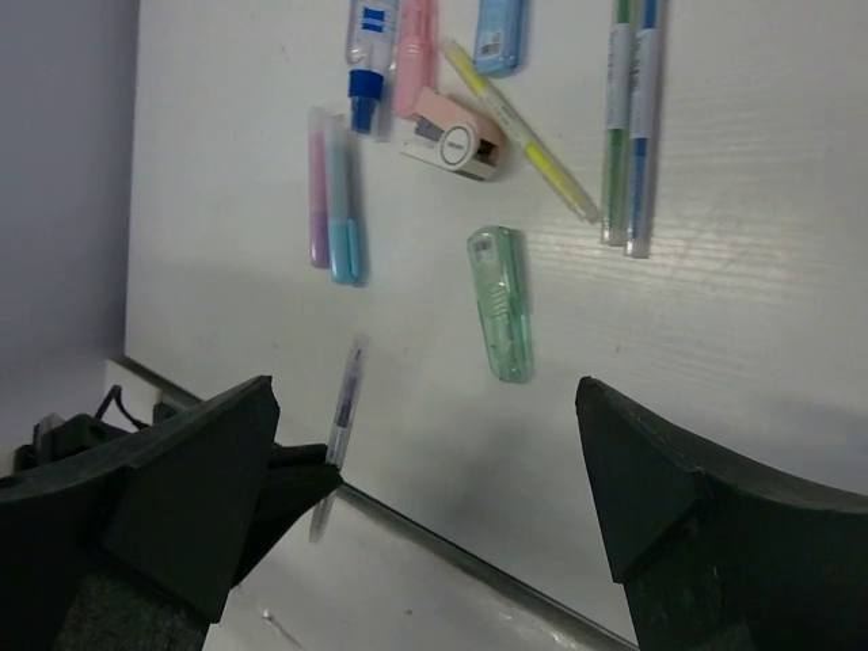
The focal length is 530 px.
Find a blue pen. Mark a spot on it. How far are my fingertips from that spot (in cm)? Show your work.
Where the fingertips would meet: pixel (425, 390), depth ≈ 14.9 cm
Blue pen: pixel (345, 251), depth ≈ 36.8 cm
Forward = object depth − fingertip depth = 36.8 − 14.9 = 21.9 cm
Right of the fingertips ≈ -6.4 cm
Down from the fingertips ≈ -6.7 cm
Total distance = √(forward² + right² + down²) = √(21.9² + (-6.4)² + (-6.7)²) = 23.8 cm
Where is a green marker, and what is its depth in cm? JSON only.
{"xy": [616, 149], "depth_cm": 24.8}
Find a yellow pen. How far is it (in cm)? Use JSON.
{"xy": [567, 189], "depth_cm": 26.5}
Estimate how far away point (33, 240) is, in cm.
67.3
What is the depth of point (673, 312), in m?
0.234
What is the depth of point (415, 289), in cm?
34.1
